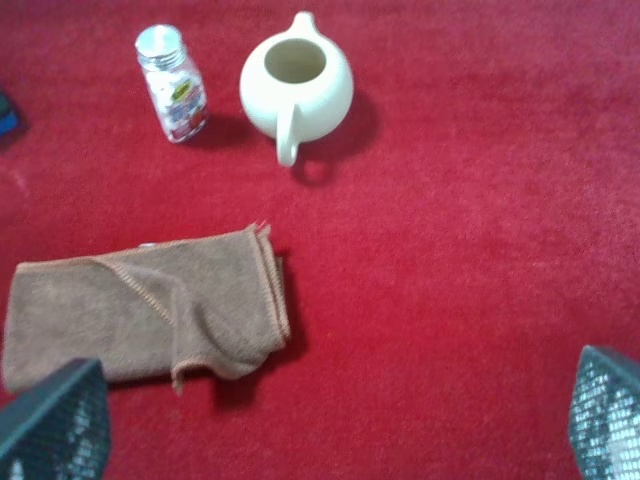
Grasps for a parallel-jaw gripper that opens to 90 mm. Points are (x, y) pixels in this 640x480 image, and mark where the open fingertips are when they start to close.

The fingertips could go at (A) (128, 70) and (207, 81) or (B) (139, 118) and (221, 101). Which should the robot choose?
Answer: A

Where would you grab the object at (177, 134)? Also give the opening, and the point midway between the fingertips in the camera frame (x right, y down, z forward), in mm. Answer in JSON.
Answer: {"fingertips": [[130, 84], [209, 66]], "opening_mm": 60, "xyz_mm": [-110, -126, 453]}

